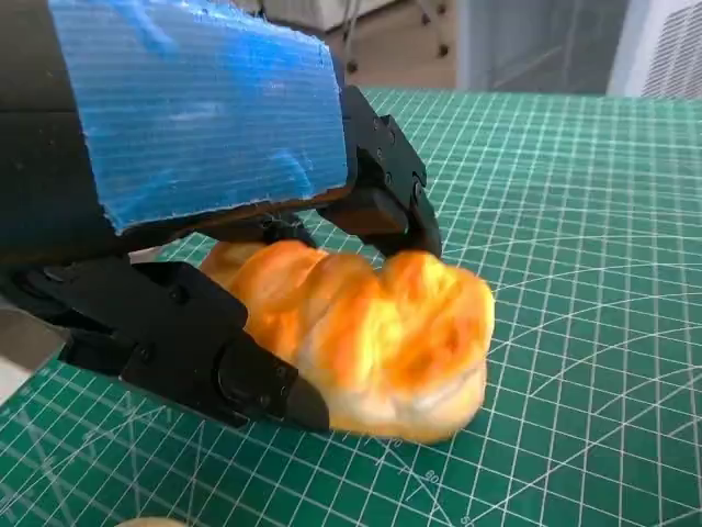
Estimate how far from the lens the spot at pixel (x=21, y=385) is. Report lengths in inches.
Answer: 7.1 inches
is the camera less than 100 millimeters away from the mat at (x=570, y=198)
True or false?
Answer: false
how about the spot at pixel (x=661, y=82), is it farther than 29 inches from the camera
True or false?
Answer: true
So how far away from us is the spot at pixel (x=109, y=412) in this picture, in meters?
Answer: 0.166 meters
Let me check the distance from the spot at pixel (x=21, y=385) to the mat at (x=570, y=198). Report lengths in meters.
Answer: 0.265 meters
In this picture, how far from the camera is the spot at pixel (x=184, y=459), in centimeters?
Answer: 14.8 centimeters
